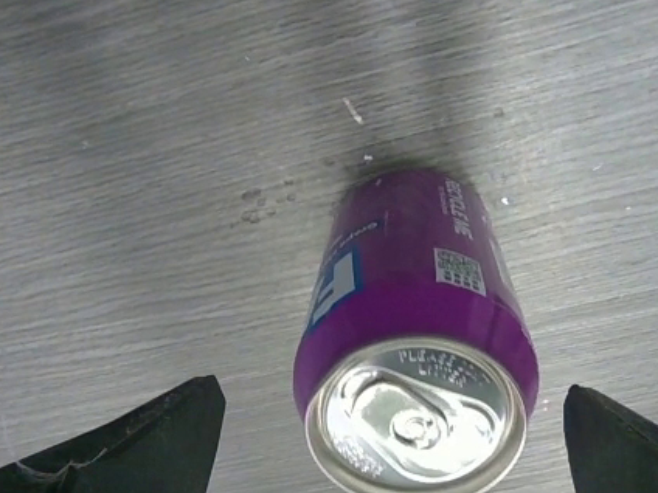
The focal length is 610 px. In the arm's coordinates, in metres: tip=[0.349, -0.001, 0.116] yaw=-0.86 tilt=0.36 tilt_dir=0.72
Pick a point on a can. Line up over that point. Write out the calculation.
Can: pixel (416, 365)
Spot straight below the gripper: (391, 390)
Gap right in the image ≈ 0.006 m
Gap up in the image ≈ 0.012 m
Image right, in the arm's axes = (cos(yaw), sin(yaw)) = (cos(-0.86), sin(-0.86)) = (0.652, -0.758)
Image up, in the arm's axes = (-sin(yaw), cos(yaw)) = (0.758, 0.652)
Move = gap right · image right + gap up · image up = 0.006 · (0.652, -0.758) + 0.012 · (0.758, 0.652) = (0.013, 0.003) m
Target = tip + move = (0.349, -0.001) + (0.013, 0.003) = (0.362, 0.002) m
Distance to move = √(0.013² + 0.003²) = 0.013 m
Lined up already (within 0.02 m)? 0.013 < 0.02, so yes
